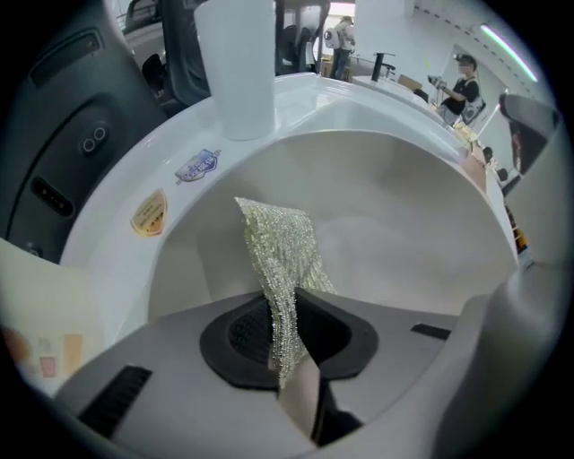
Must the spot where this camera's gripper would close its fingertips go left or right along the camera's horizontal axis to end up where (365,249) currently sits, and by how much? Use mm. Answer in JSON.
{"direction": "right", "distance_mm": 84}

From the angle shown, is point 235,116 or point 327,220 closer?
point 235,116

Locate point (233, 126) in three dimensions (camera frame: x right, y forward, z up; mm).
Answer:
(-45, 98, 86)

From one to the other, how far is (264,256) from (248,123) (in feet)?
0.368

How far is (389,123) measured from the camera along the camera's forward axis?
16.1 centimetres

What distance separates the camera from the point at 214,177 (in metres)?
0.093

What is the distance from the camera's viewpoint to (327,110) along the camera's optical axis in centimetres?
15.2

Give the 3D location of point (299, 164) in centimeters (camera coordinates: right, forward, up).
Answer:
(1.3, 11.8, 5.7)

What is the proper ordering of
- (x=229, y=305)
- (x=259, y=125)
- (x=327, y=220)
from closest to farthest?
(x=229, y=305), (x=259, y=125), (x=327, y=220)

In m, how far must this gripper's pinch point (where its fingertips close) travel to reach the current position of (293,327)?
0.032

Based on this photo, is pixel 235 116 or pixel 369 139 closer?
pixel 235 116

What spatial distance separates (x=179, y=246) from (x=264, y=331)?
79 millimetres

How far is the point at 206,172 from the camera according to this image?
0.095m

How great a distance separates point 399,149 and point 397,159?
11mm

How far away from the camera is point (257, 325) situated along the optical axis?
0.243ft

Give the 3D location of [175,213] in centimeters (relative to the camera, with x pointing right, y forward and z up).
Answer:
(-7.9, 8.1, 0.9)

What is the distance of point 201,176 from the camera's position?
3.69 inches

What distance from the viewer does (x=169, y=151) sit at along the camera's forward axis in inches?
3.73

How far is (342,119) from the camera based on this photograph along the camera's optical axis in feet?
0.617

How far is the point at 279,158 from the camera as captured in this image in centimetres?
10.9

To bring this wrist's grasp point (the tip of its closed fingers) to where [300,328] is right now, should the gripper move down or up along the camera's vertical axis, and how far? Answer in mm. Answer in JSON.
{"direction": "down", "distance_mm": 24}

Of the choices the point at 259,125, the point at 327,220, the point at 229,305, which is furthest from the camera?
the point at 327,220

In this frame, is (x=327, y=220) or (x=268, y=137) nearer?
(x=268, y=137)

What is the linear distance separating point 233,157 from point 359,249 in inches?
6.14

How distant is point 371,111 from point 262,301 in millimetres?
307

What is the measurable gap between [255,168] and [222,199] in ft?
0.118

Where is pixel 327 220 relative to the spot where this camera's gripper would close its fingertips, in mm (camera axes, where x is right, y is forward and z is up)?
(39, 34, 59)
